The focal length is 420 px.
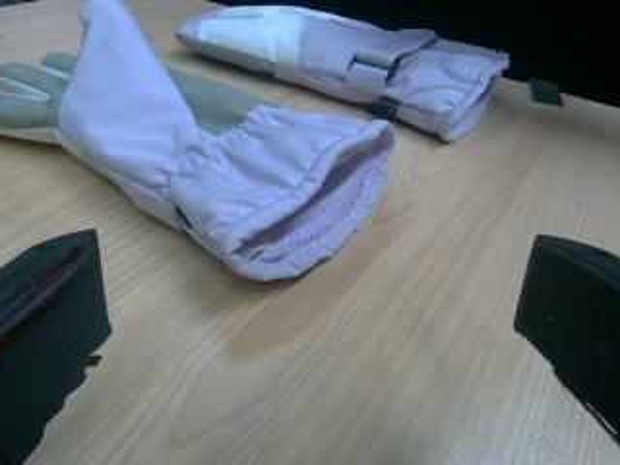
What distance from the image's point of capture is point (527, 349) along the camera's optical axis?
6.16 inches

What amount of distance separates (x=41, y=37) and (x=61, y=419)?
374 mm

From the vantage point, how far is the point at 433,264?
18.6cm

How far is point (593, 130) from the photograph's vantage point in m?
0.30

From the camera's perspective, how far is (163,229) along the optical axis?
0.18 m

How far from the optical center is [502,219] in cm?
21.7

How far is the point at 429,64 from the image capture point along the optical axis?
280mm

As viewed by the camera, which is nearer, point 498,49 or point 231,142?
point 231,142

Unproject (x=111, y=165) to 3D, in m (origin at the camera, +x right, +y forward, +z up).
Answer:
(-0.087, 0.176, 0.029)

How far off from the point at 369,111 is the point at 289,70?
0.210ft

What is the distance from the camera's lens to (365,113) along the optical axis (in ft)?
0.97

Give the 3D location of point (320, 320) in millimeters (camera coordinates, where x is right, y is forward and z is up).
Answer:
(4, 155, -32)

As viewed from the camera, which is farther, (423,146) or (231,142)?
(423,146)

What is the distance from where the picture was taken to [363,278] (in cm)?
17.5

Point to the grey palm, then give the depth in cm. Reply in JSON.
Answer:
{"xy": [219, 105], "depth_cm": 22.6}

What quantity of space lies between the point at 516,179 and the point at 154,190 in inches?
7.77

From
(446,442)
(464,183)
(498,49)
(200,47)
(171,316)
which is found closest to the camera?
(446,442)

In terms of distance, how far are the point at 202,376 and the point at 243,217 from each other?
0.06 m
